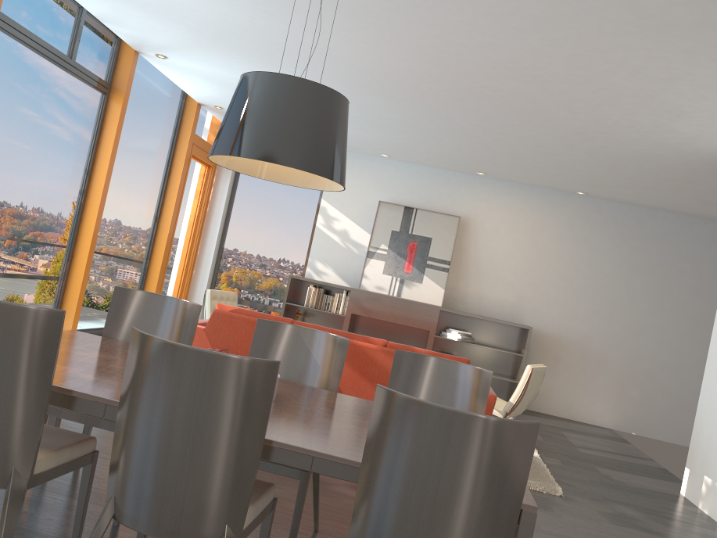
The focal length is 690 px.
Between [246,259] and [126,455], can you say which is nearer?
[126,455]

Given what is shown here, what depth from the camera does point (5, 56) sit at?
557cm

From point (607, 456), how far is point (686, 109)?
149 inches

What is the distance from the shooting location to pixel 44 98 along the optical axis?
620cm

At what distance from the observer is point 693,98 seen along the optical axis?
5.29 m

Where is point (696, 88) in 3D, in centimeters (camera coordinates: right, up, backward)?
(246, 131, -509)

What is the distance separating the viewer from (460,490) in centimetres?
188

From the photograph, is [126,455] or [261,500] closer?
[126,455]

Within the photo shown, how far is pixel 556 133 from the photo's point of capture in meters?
7.03

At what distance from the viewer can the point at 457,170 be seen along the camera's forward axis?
10.1m

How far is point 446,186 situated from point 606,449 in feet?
13.9

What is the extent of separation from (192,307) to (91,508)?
1.04 metres

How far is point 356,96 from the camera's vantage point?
7.23 metres

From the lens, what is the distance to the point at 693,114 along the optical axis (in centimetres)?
564

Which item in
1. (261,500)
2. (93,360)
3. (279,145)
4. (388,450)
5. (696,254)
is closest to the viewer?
(388,450)

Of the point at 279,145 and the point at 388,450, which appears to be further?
the point at 279,145

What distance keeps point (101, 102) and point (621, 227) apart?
7.06m

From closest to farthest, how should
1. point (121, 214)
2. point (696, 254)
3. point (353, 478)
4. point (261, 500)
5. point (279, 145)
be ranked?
point (353, 478) → point (261, 500) → point (279, 145) → point (121, 214) → point (696, 254)

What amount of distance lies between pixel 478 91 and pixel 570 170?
9.29 feet

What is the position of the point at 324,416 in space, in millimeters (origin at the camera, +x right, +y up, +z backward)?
(-130, -568, -2679)

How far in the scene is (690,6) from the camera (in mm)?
3902

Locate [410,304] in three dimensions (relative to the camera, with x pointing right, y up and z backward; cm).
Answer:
(71, -49, -949)

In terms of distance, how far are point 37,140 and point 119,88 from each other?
4.26 feet
